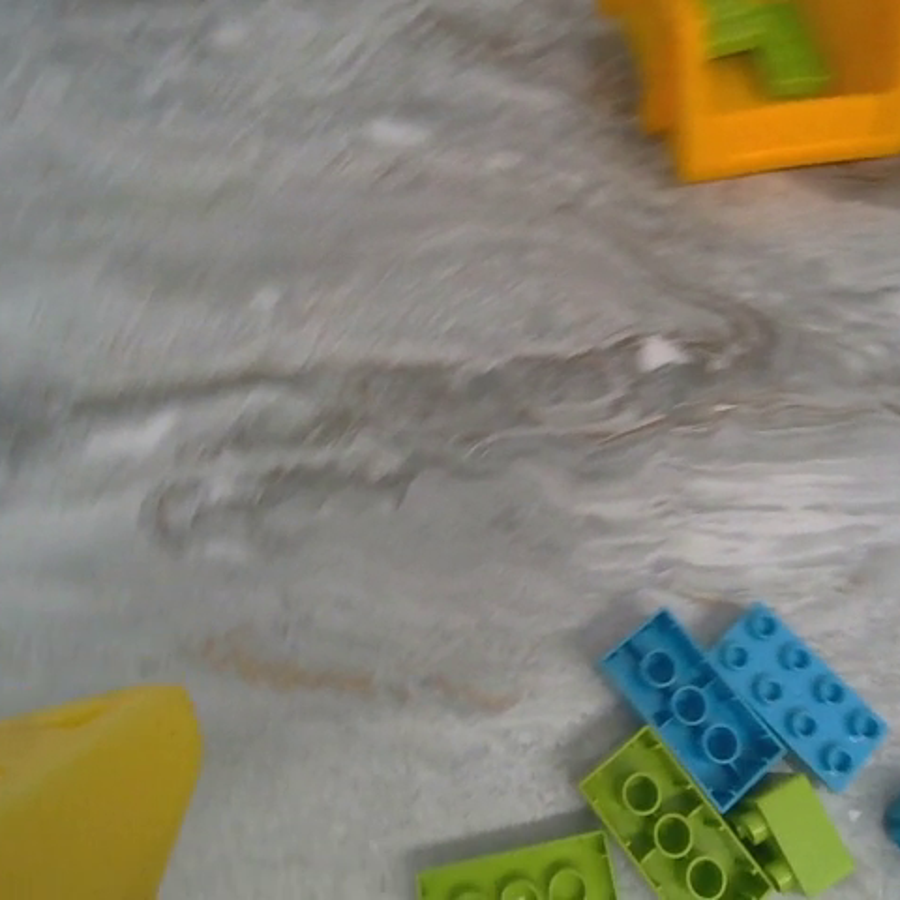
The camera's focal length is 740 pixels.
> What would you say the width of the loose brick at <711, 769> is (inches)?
About 1.2 in, judging by the image.
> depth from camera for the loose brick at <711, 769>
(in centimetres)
Its depth is about 25.1 cm.
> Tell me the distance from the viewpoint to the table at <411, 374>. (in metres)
It's about 0.321 m away.
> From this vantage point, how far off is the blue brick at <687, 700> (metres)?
The camera is 0.260 m from the blue brick at <687, 700>.
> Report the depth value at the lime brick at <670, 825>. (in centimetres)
It's roughly 24.4 cm from the lens.
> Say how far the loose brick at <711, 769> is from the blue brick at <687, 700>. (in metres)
Somewhere around 0.024 m.
